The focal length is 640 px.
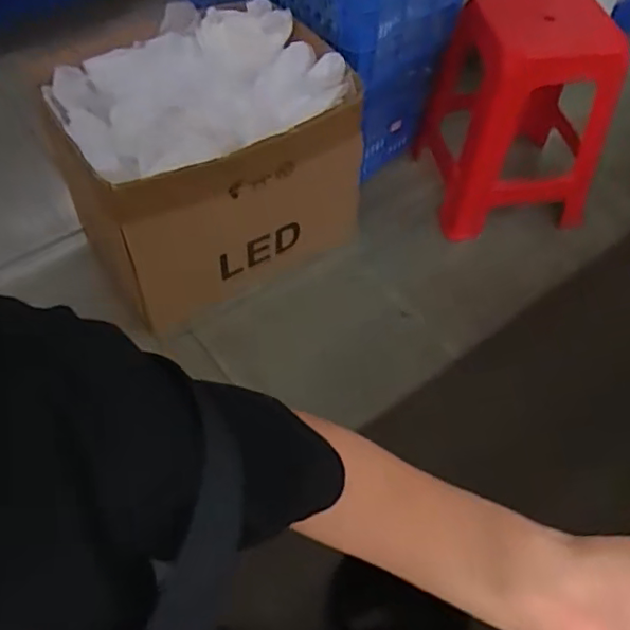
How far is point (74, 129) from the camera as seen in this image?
135.5cm

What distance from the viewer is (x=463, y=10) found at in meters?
1.45

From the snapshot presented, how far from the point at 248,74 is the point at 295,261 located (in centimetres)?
43.4

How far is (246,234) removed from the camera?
1386 mm

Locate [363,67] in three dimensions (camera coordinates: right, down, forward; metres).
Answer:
(0.110, -0.561, 1.435)

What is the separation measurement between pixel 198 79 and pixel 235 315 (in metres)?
0.54

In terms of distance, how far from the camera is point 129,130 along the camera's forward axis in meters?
1.36

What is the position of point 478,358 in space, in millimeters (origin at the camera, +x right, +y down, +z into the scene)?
(541, 144, 2129)

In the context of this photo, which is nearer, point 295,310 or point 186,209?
point 186,209

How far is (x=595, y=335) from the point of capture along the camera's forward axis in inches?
74.16

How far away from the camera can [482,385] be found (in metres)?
2.12

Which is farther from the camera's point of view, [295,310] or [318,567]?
[295,310]

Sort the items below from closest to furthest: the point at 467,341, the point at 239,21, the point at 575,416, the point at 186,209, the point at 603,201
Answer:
1. the point at 186,209
2. the point at 239,21
3. the point at 467,341
4. the point at 603,201
5. the point at 575,416

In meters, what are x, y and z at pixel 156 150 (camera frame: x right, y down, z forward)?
(-0.338, -0.350, 1.376)

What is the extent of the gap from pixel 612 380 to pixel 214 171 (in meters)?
1.36

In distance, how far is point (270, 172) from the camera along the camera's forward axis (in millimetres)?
1268

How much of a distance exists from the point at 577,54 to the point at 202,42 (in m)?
0.79

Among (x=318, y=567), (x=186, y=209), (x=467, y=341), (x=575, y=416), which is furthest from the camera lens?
(x=575, y=416)

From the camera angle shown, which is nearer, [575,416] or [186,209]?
[186,209]

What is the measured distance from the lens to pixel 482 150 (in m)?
1.48

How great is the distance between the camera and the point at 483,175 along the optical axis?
150.7 centimetres

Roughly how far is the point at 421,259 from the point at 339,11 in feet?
2.02

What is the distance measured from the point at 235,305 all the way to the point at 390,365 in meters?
0.41
